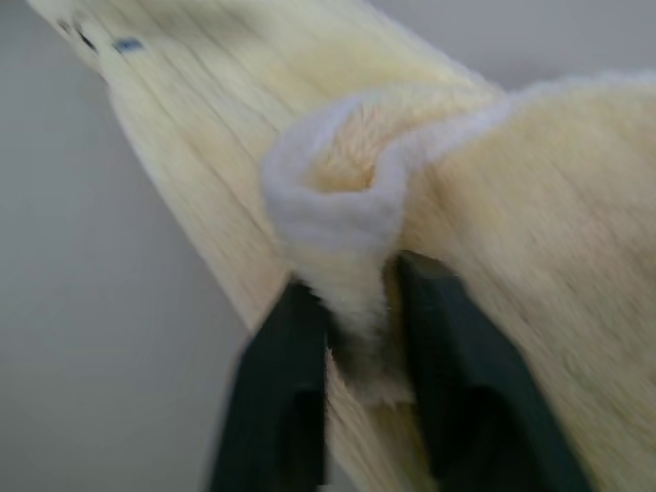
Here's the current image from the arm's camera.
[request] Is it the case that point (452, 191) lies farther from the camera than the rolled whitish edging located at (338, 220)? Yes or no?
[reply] yes
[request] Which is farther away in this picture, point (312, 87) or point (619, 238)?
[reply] point (312, 87)
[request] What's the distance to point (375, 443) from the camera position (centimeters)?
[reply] 8.2 cm
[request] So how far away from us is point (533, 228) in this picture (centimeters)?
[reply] 9.1 cm
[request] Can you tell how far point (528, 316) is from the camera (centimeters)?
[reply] 8.5 cm
